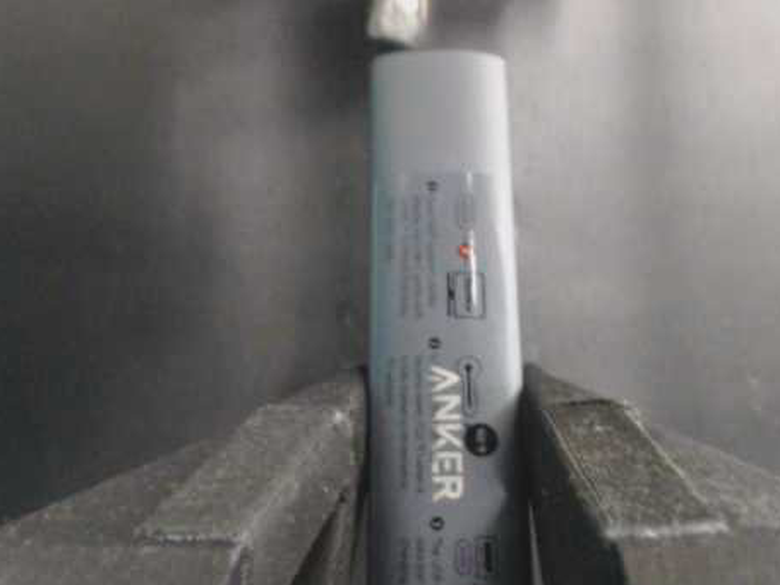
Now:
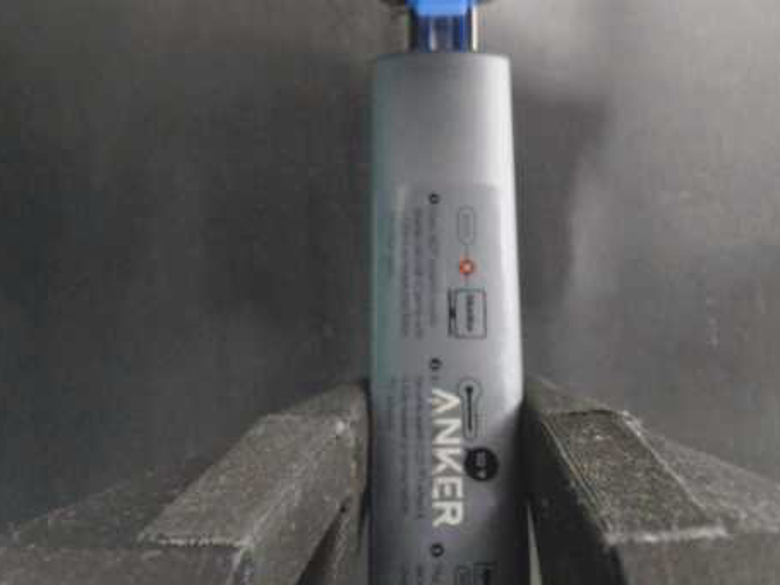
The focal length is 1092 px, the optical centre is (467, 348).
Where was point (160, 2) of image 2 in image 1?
out of view
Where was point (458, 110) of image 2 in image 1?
moved
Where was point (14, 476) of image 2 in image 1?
[17, 321]
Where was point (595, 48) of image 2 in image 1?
out of view
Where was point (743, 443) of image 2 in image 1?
[745, 348]
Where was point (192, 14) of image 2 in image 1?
out of view
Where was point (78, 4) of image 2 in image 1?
out of view
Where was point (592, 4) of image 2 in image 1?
out of view
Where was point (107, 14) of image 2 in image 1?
out of view
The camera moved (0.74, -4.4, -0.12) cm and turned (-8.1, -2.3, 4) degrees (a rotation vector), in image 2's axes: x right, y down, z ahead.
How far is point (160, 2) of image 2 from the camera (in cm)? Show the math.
Match in image 1: out of view, so can't triangulate
Depth by eye ≈ 17.0 cm
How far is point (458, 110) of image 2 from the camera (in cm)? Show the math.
Match in image 1: it moved, so can't triangulate
Depth by eye ≈ 15.4 cm
